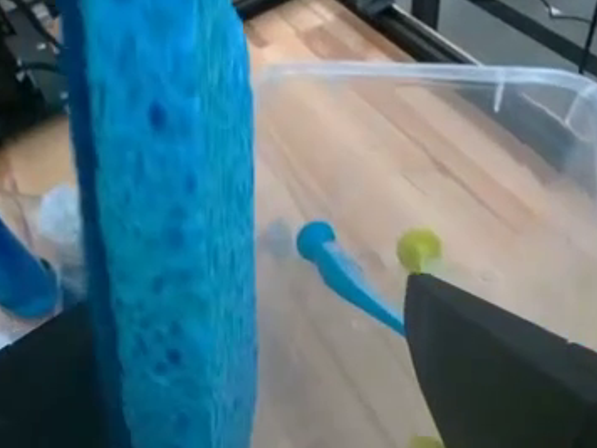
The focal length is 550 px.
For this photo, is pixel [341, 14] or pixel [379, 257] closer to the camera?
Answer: pixel [379, 257]
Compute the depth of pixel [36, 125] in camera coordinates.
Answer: 533 mm
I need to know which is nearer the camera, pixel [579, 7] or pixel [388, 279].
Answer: pixel [388, 279]
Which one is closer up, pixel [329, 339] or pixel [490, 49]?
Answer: pixel [329, 339]
